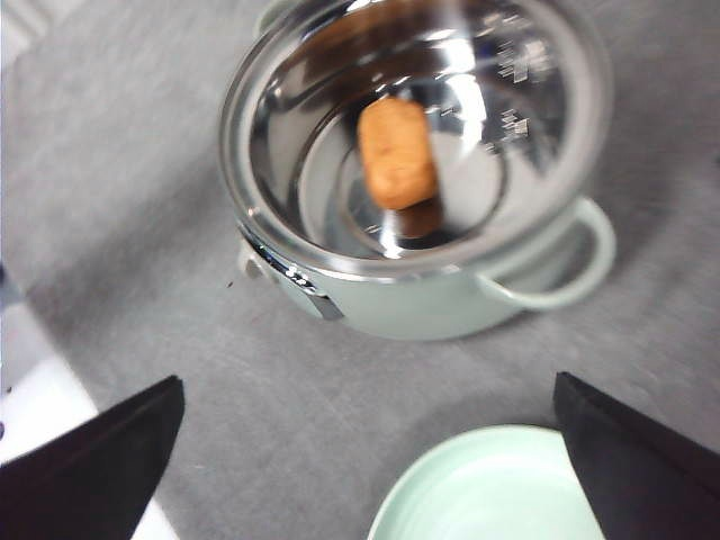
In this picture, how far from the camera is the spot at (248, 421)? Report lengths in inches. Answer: It's about 15.5in away.
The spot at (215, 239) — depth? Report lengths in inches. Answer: Estimated at 18.5in.
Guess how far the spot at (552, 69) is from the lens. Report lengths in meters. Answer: I'd estimate 0.312m.
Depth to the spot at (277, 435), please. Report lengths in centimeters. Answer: 38.5cm from the camera.
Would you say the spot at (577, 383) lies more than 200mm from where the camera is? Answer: no
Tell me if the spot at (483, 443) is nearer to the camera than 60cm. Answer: yes
